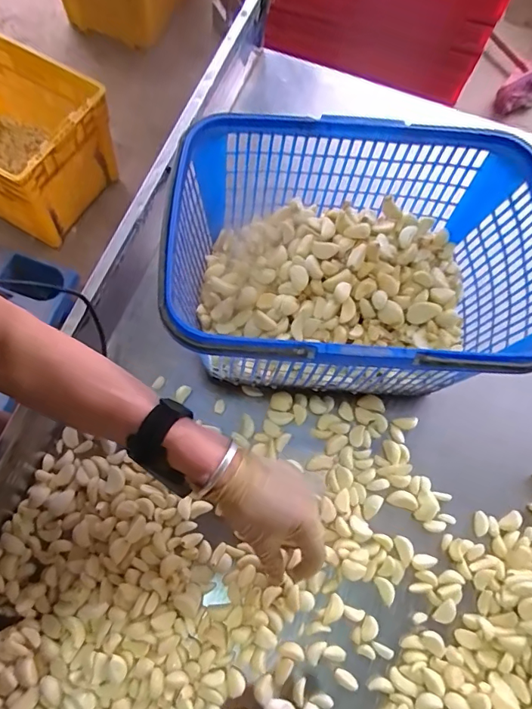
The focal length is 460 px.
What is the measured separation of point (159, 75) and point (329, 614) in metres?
1.976

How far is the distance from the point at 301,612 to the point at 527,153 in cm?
47.6

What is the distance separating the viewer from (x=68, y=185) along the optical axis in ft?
4.774

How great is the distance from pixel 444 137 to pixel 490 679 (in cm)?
50.4

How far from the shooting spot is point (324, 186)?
525mm

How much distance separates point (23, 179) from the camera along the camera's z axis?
1272mm

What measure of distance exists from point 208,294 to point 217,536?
255 millimetres

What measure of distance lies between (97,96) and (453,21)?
946mm

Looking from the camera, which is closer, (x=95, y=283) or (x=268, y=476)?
(x=268, y=476)

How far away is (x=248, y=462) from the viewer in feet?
1.220

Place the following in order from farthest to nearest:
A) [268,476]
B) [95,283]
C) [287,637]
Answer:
1. [95,283]
2. [287,637]
3. [268,476]

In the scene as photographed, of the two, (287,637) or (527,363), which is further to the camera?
(287,637)

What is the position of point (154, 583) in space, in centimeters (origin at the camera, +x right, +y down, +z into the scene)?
(-10.6, 21.8, 39.6)

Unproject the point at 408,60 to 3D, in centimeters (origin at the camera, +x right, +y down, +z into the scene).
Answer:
(35.9, -75.3, 138.5)

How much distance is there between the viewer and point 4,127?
1710 millimetres

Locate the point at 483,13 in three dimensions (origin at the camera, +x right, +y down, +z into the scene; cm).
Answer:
(50.4, -79.3, 129.3)

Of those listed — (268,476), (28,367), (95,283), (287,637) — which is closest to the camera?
(28,367)

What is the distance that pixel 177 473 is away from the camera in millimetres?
374

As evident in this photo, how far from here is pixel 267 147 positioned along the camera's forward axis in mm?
481

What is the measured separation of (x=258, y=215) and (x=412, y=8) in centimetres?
106.9

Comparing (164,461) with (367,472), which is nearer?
(164,461)

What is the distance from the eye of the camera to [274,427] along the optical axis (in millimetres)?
494

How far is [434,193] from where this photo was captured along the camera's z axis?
0.528 m
